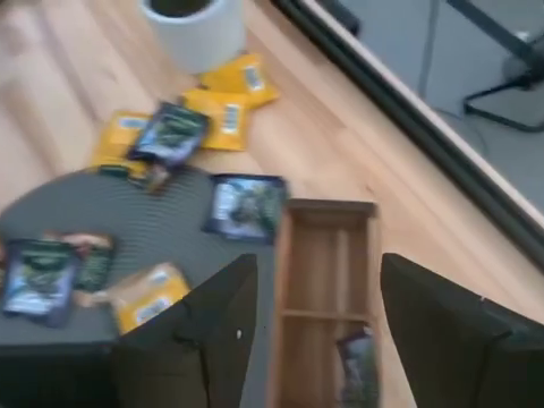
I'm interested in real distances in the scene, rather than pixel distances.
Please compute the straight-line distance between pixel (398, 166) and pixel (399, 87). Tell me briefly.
Around 7.9 cm, point to point.

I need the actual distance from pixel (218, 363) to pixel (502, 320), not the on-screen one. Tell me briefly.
I get 5.1 cm.

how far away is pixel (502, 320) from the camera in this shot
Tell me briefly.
It's 6.4 cm away.

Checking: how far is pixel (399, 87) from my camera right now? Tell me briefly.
Roughly 35.6 cm.

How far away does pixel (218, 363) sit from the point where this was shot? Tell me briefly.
That's 6.4 cm.

